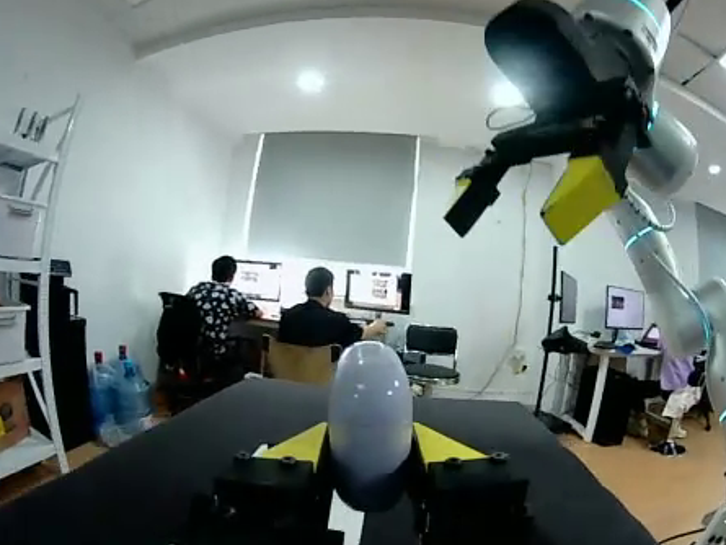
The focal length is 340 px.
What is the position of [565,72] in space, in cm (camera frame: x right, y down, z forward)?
(12.1, -12.5, 15.7)

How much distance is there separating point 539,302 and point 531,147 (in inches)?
118.13

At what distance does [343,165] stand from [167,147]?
161.6cm

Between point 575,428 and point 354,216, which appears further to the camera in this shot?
point 354,216

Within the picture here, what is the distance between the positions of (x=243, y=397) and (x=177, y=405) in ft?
5.151

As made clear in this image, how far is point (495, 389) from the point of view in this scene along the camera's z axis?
278.6cm

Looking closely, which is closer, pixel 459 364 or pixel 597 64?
pixel 597 64

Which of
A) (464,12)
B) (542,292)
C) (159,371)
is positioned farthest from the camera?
(542,292)

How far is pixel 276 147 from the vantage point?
3273 millimetres

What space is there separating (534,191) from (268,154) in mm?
2638

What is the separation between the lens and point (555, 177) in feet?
9.544

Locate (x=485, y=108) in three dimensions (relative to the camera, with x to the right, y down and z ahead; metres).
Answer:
(0.948, -1.307, 2.371)

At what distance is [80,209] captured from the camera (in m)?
1.544

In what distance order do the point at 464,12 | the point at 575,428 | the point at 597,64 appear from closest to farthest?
1. the point at 597,64
2. the point at 464,12
3. the point at 575,428

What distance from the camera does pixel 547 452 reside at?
0.443 meters

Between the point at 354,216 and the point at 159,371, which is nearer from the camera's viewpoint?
the point at 159,371

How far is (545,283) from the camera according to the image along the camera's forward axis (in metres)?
2.814

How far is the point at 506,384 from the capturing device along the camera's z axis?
2777 mm

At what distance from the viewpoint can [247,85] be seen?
231.1cm

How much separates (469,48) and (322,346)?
1.944 metres

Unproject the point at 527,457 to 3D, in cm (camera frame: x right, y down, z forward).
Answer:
(25.7, 28.5, 43.4)

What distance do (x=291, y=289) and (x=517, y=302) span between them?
201.0 centimetres

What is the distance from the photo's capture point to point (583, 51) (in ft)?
0.468
